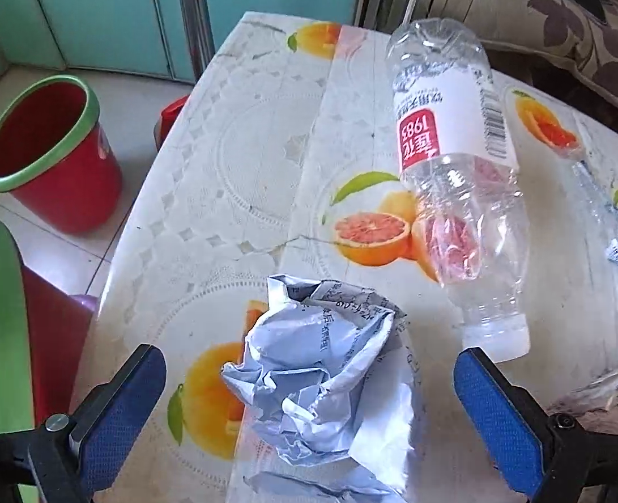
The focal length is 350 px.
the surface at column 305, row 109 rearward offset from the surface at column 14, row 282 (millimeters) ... 83
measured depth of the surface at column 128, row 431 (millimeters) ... 78
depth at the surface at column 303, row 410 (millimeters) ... 98
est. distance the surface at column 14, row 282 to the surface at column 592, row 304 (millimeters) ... 323
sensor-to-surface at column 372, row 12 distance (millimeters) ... 509
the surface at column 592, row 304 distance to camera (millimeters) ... 168
